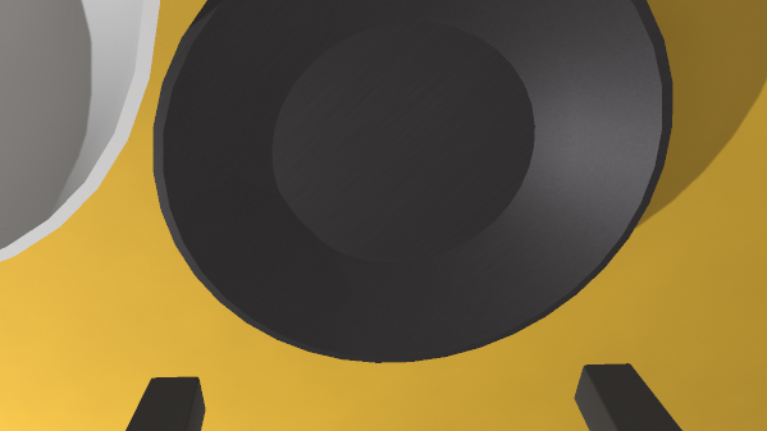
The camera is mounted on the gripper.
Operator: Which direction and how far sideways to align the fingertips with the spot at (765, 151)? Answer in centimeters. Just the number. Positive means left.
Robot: -14.6
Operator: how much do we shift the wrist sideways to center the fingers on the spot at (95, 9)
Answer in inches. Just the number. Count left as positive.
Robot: +2.7
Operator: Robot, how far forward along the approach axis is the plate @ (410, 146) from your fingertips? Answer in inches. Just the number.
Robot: 4.3
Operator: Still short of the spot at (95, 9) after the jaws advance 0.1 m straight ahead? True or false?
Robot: False
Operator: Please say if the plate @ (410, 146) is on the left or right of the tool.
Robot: right
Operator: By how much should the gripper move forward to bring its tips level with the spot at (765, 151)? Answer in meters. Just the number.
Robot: 0.117
